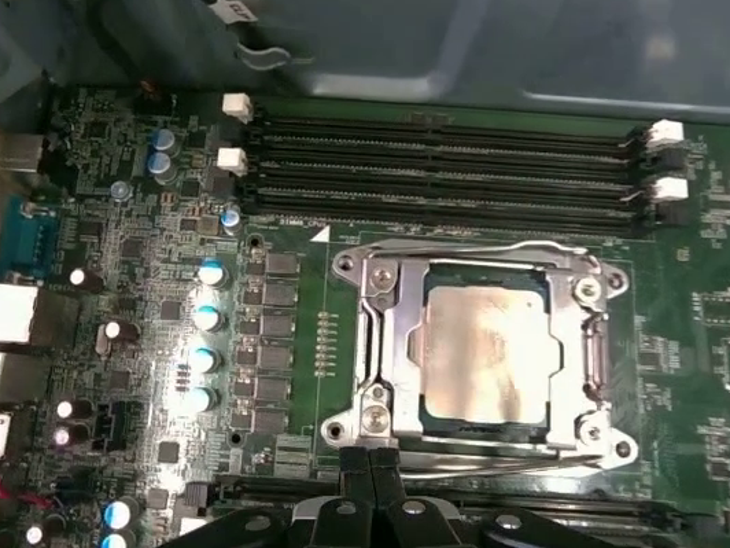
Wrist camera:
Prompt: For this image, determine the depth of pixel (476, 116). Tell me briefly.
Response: In camera coordinates, pixel (476, 116) has a depth of 7.9 inches.

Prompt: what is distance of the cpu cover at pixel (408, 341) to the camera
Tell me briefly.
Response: The cpu cover at pixel (408, 341) lies at roughly 7.0 inches from the camera.

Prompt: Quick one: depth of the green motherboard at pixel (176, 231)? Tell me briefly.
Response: The green motherboard at pixel (176, 231) has a depth from the camera of 7.4 inches.

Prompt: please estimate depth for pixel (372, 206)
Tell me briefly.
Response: From the viewpoint of this photo, pixel (372, 206) is 7.5 inches away.

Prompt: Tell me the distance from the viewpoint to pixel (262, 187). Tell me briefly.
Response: Pixel (262, 187) is at a depth of 7.5 inches.

